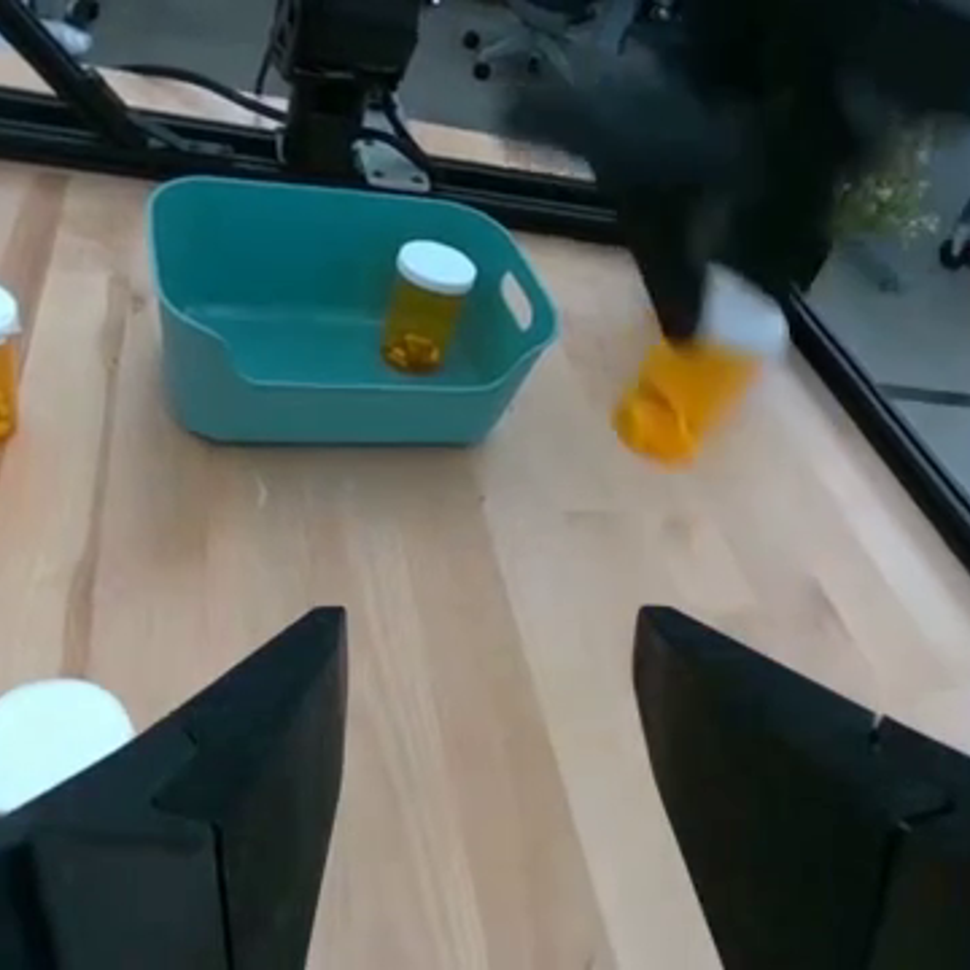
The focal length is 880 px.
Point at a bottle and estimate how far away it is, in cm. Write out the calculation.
Location: (699, 373)
Endpoints: (644, 453), (759, 291)
Span in the image = √((759 - 644)² + (453 - 291)²) = 199 px
Real span ≈ 7.6 cm
Depth = focal length · real span / span in the image = 880 · 7.6 / 199 = 33.6 cm
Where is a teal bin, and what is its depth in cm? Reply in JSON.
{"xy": [273, 254], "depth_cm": 50.0}
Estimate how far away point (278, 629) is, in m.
0.37
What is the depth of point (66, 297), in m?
0.50
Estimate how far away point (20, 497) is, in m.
0.39
